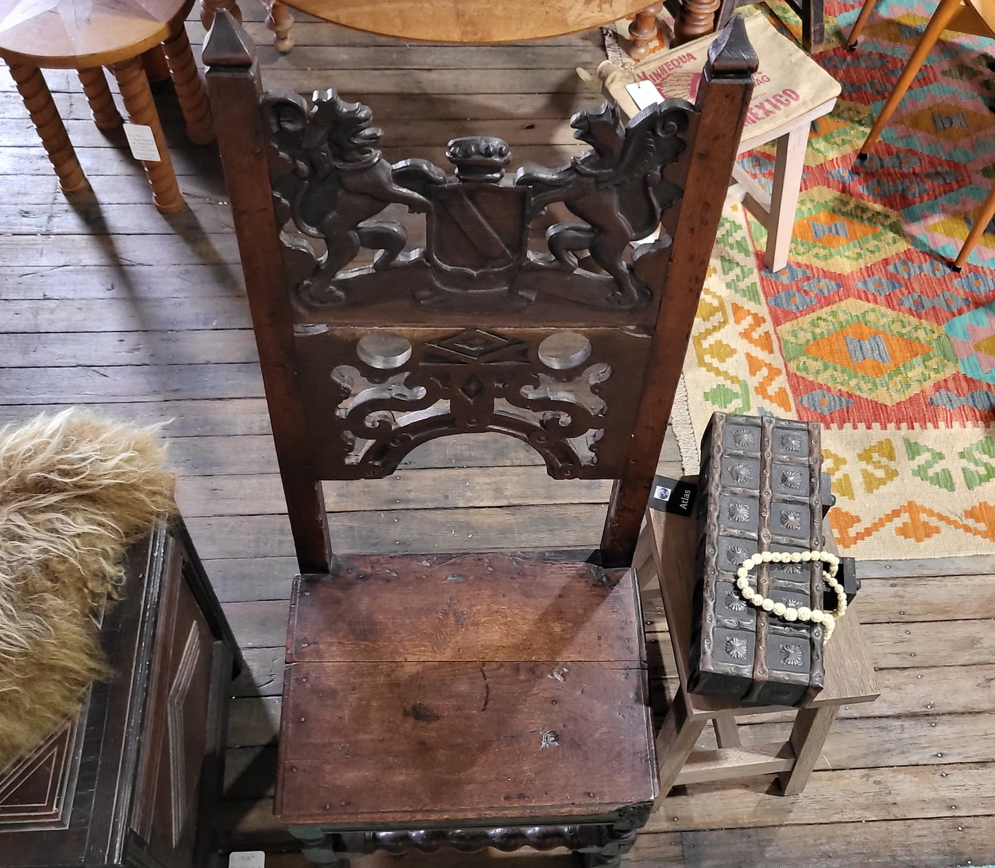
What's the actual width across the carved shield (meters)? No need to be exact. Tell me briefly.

I'd put it at 0.1 m.

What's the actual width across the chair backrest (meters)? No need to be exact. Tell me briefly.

I'd put it at 0.4 m.

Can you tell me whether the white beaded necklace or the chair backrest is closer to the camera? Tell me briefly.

It's the chair backrest.

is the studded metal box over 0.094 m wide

yes

